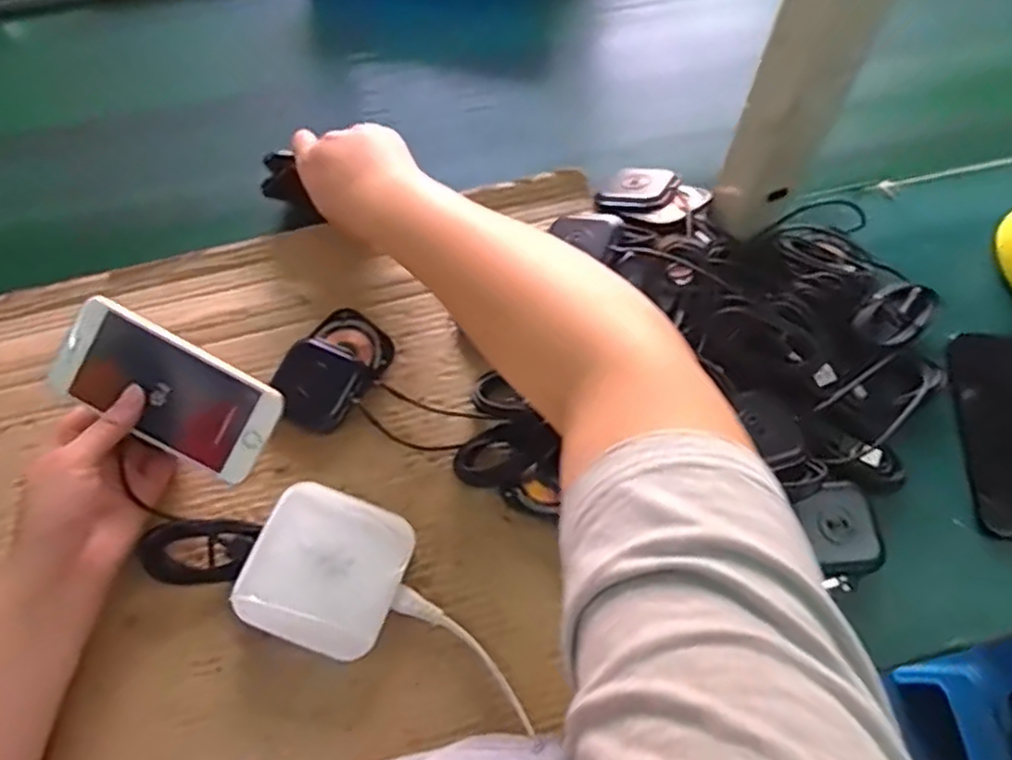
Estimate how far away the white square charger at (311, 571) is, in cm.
44.7
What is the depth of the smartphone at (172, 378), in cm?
45.3
